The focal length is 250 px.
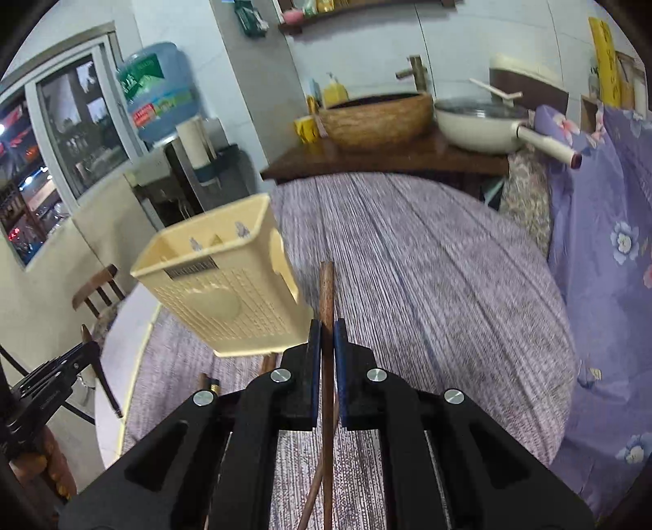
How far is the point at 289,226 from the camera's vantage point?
470 millimetres

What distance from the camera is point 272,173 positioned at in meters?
0.810

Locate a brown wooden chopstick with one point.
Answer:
(326, 285)

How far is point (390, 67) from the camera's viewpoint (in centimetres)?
75.7

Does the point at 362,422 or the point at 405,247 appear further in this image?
the point at 405,247

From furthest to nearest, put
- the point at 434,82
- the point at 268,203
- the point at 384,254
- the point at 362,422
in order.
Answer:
1. the point at 434,82
2. the point at 384,254
3. the point at 268,203
4. the point at 362,422

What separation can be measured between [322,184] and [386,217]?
0.739 ft

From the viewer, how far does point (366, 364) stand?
3.15 inches

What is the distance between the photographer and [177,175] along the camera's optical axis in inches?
27.18

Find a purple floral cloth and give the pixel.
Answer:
(603,245)

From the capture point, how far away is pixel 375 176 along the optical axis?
54.2cm

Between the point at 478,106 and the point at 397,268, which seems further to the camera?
the point at 478,106

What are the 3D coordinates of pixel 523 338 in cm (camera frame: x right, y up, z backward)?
(20.5, -7.9, -19.3)

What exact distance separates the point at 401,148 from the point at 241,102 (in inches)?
22.40

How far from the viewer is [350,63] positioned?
80.3 cm

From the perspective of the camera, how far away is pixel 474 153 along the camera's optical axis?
1.742ft

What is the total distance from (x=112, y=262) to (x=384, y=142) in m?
1.099

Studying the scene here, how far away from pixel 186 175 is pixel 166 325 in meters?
0.585

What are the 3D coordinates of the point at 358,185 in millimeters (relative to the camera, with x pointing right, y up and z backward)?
(69, 169, -527)
